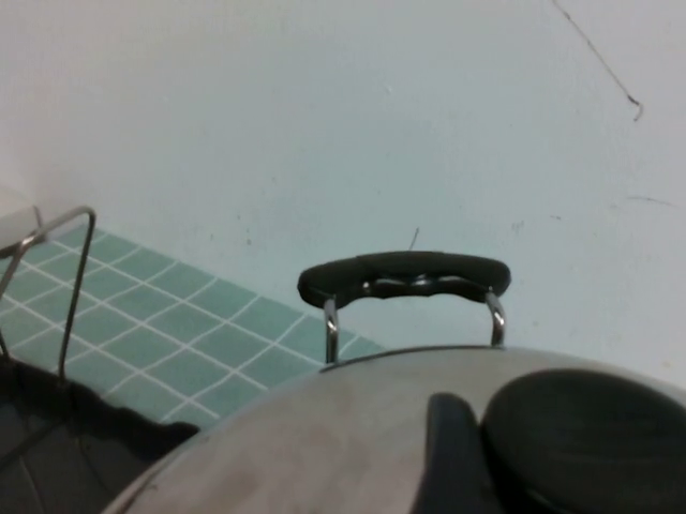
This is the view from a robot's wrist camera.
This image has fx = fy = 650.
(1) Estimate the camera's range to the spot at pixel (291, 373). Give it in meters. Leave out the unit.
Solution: 0.439
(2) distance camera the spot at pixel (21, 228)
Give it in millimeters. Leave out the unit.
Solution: 683
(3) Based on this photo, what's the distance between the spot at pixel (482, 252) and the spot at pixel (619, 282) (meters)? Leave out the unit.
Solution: 0.077
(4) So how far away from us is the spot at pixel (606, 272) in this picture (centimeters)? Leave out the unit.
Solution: 34.8
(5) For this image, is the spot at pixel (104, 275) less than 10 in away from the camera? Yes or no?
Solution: No
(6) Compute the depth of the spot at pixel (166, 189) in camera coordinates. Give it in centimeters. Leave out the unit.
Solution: 55.0
